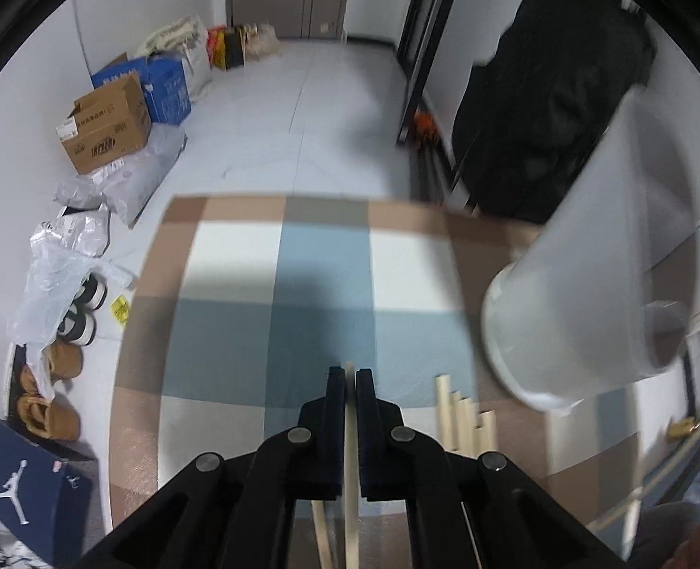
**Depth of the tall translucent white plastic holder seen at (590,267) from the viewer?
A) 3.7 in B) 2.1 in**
A)

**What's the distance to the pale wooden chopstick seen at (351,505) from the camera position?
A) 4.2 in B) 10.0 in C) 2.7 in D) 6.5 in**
A)

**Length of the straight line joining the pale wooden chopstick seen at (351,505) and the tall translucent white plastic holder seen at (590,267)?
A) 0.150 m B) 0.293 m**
A)

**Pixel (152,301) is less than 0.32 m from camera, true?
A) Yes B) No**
A)

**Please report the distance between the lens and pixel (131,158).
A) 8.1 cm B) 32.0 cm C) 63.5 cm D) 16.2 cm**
C)

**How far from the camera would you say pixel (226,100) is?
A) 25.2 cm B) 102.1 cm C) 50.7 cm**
B)

